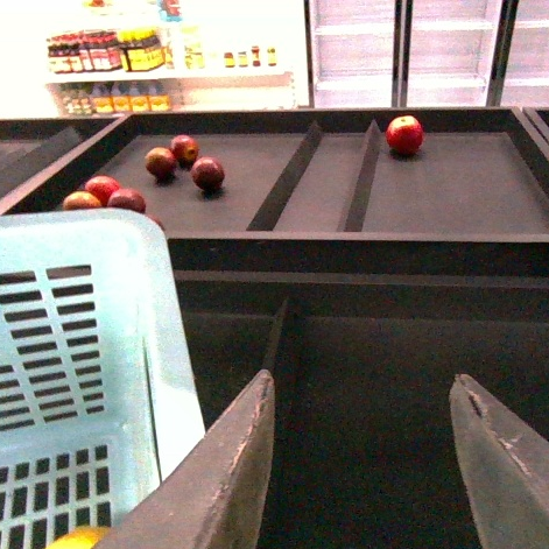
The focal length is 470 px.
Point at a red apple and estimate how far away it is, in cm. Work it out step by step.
Pixel: (406, 134)
Edge pixels: (405, 115), (405, 154)
Apparent size = 154 − 115 = 39 px
True size ≈ 9.4 cm
Depth = focal length × true size / apparent size = 470 × 9.4 / 39 = 113.3 cm
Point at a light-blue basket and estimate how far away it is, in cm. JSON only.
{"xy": [76, 408], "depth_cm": 36.9}
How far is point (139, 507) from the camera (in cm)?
6.2
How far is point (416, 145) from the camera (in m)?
1.148
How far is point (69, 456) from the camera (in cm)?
37.0
